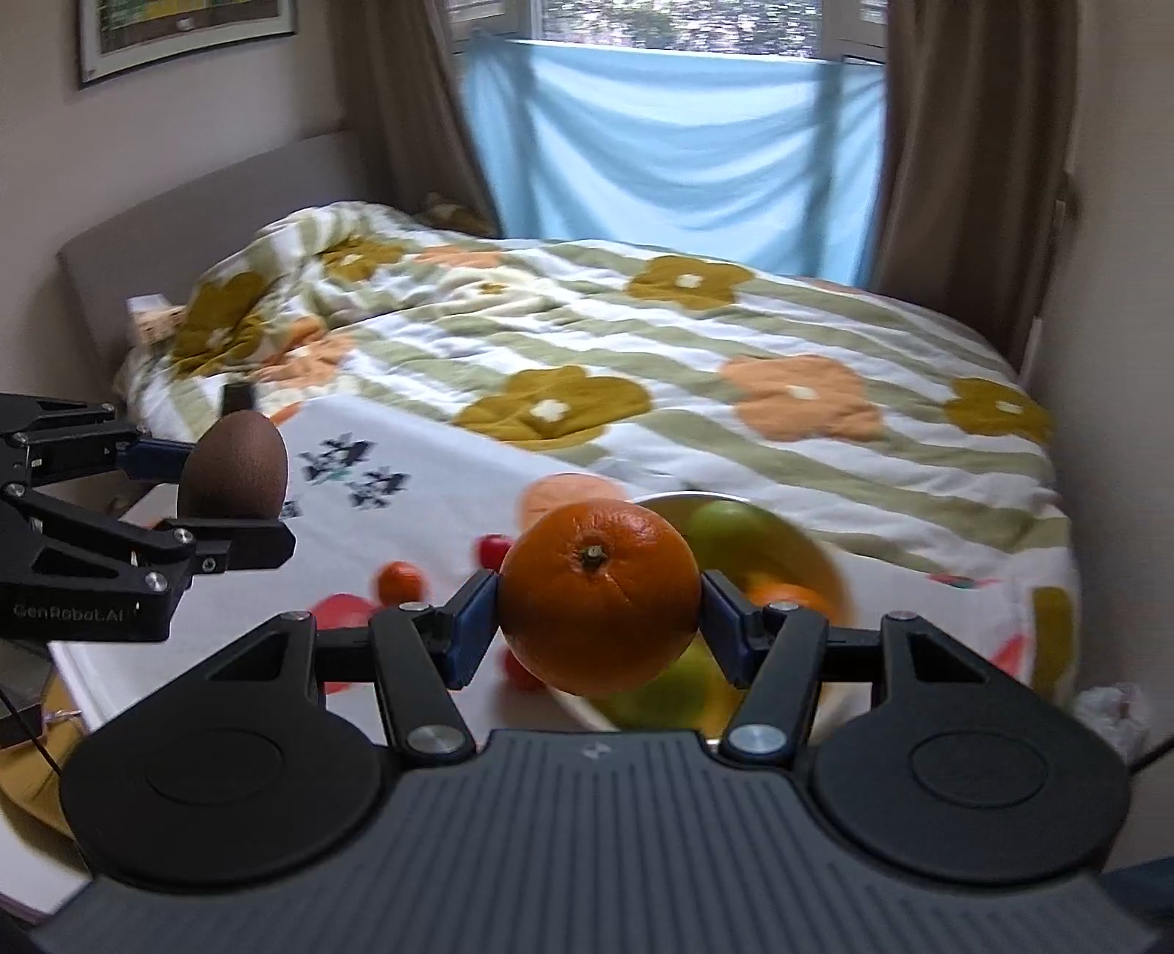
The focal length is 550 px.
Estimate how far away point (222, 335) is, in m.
0.993
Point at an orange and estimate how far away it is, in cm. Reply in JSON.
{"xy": [601, 584], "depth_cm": 11.8}
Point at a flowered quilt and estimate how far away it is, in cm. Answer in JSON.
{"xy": [853, 412], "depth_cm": 82.6}
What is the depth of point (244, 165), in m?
1.165
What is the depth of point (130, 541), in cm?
11.0
